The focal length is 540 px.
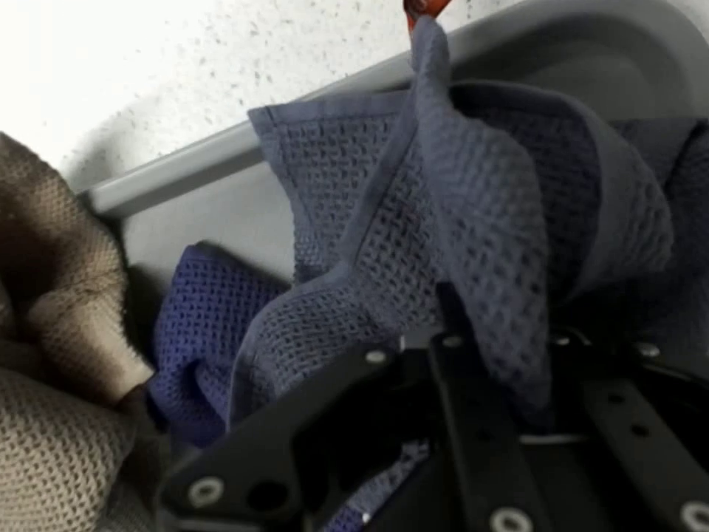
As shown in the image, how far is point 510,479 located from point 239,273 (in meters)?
0.203

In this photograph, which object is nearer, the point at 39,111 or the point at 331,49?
the point at 331,49

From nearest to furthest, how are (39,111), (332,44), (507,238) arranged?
(507,238) → (332,44) → (39,111)

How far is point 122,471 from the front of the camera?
30.8cm

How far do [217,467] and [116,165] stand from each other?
20.9cm

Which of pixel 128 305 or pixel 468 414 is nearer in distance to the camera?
pixel 468 414

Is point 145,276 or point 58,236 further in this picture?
point 145,276

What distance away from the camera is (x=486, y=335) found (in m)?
0.116

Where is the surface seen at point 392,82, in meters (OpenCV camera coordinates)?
(0.015, -0.073, 0.212)

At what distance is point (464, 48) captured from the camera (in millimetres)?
206

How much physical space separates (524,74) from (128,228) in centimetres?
19.8

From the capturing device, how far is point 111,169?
0.854ft

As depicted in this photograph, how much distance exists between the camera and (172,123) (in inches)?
9.74

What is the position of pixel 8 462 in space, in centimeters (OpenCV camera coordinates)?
(-14.6, 8.3, 23.5)

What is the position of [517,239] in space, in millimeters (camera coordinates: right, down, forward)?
(35, -6, 116)

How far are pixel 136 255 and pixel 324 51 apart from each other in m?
0.138

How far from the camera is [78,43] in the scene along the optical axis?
23.6 centimetres

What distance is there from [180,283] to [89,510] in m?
0.104

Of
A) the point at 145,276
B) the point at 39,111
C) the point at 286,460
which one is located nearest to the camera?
the point at 286,460

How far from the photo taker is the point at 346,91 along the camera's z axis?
8.49 inches

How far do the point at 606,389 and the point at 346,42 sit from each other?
7.04 inches

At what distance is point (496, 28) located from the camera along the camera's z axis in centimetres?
20.2

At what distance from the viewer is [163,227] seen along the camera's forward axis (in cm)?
26.7
